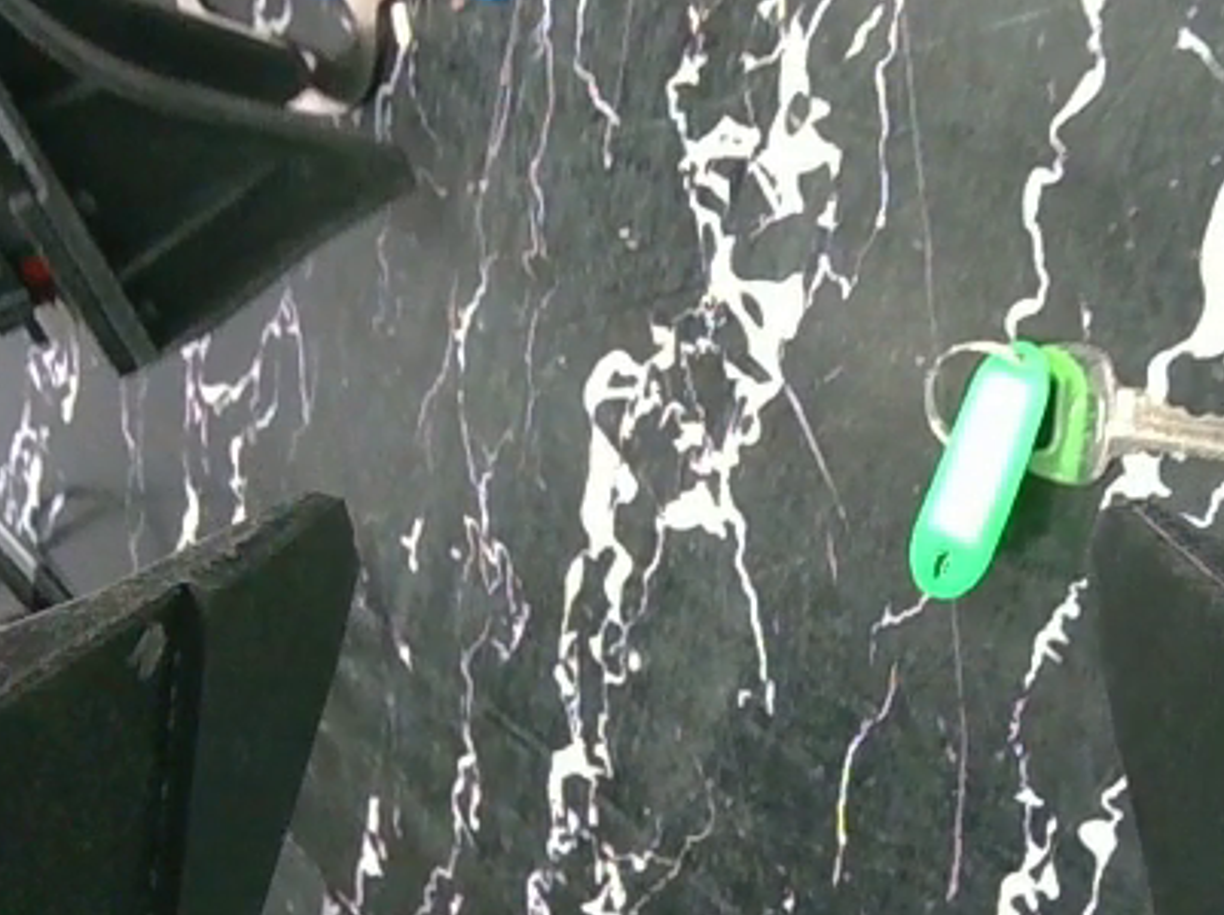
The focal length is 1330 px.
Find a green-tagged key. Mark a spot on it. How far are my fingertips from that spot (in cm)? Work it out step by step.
Where the fingertips would meet: at (713, 524), depth: about 14.9 cm
Green-tagged key: at (975, 483), depth: about 23.8 cm
Ahead = object depth - fingertip depth = 23.8 - 14.9 = 8.9 cm
Right of the fingertips: about 4.2 cm
Down from the fingertips: about 0.3 cm
Total distance = sqrt(ahead^2 + right^2 + down^2) = sqrt(8.9^2 + 4.2^2 + 0.3^2) = 9.8 cm
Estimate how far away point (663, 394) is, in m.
0.307
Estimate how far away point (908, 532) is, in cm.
26.6
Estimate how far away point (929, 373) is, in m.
0.258
